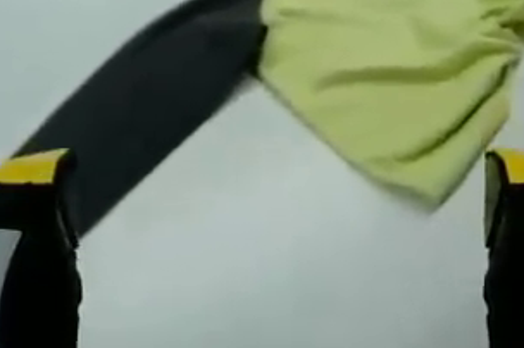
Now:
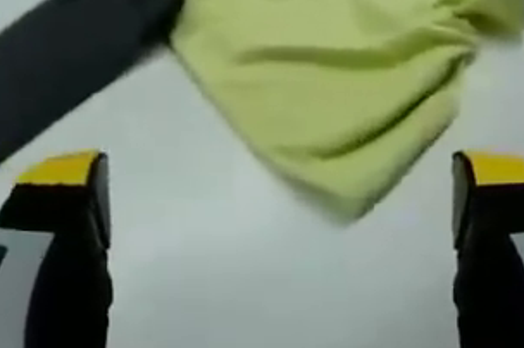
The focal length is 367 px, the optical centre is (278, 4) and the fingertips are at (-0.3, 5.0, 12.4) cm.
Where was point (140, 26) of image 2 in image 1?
[231, 63]
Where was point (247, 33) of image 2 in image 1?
[324, 60]
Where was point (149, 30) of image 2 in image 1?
[239, 65]
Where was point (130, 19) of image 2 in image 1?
[220, 57]
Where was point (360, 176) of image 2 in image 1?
[436, 176]
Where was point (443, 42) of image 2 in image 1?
[492, 51]
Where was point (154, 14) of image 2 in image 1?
[243, 51]
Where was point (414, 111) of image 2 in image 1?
[473, 116]
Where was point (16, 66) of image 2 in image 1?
[115, 108]
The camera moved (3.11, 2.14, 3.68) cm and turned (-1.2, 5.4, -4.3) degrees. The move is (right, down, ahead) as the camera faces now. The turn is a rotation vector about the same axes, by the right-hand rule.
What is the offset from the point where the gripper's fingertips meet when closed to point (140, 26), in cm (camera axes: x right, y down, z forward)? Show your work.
Same point in image 1: (231, 63)
Lens distortion: too large to triangulate
Estimated depth ≈ 25.9 cm
Right of the camera ≈ -10.3 cm
Down from the camera ≈ 1.6 cm
Offset = (right, down, depth) - fingertips = (-10.3, 1.6, 25.9) - (-0.3, 5.0, 12.4) = (-10.0, -3.4, 13.5) cm
If I closed now, would that point be between the fingertips? no
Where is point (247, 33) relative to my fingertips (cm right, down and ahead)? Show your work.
Same point in image 1: (324, 60)
Lens distortion: small
With the camera's turn undone = (324, 60) rotated by (1.2, -5.4, 4.3) degrees = (285, 54)
Shift in x = 285 - 247 = 38 px
Pixels from centre = 285 - 278 = 7 px
Depth = (focal length · move right - pixels from centre · move ahead) / shift = (367 · 3.11 - 7 · 3.68) / 38 = (1141.37 - 25.76) / 38 = 1115.61 / 38 = 29.4 cm
Right of the camera = (x - centre x) · depth / focal length = (247 - 278) · 29.4 / 367 = -2.5 cm
Down from the camera = (y - centre y) · depth / focal length = (33 - 4) · 29.4 / 367 = 2.3 cm
Offset = (right, down, depth) - fingertips = (-2.5, 2.3, 29.4) - (-0.3, 5.0, 12.4) = (-2.2, -2.7, 17.0) cm
If I closed now, would that point be between the fingertips? no
